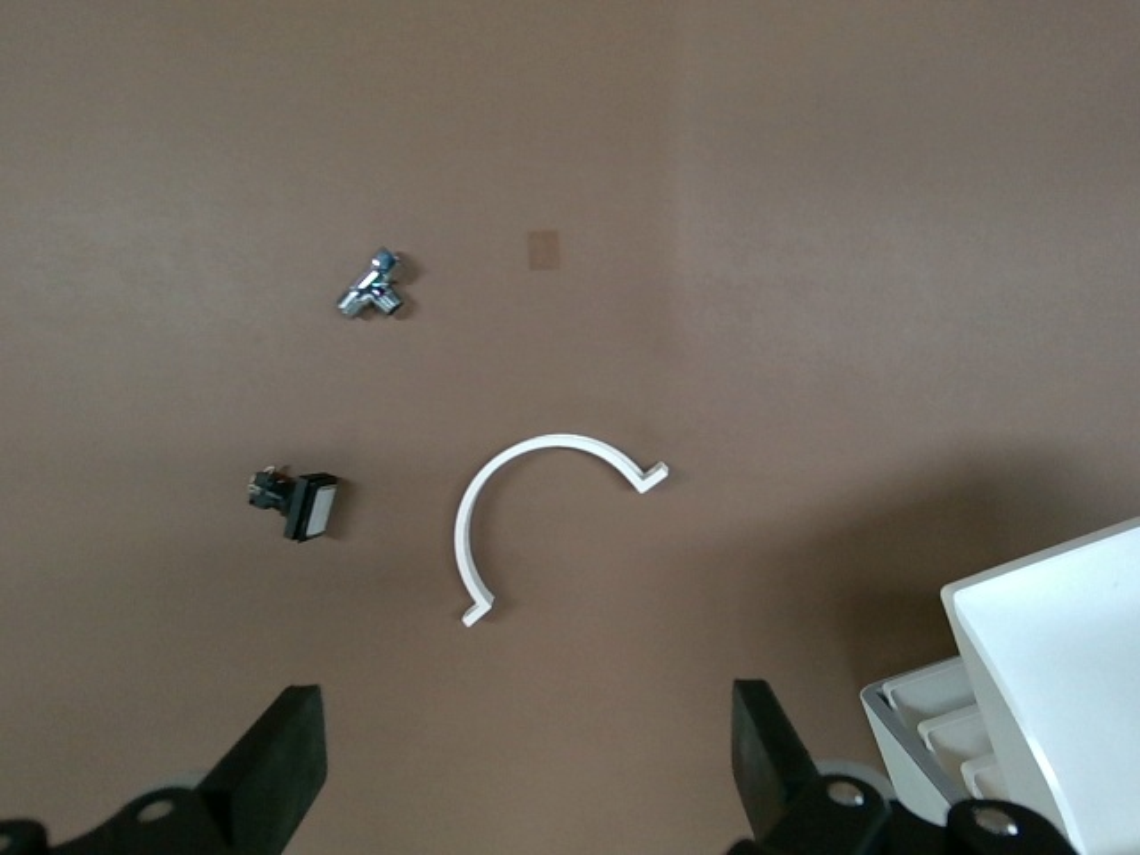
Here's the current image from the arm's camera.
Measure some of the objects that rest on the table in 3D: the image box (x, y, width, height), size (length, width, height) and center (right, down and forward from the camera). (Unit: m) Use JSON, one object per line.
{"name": "black electrical connector", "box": [248, 467, 90, 75], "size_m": [0.066, 0.051, 0.033], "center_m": [-0.217, 0.060, 0.536]}
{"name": "white curved plastic part", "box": [454, 435, 214, 192], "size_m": [0.194, 0.091, 0.021], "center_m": [-0.029, 0.059, 0.536]}

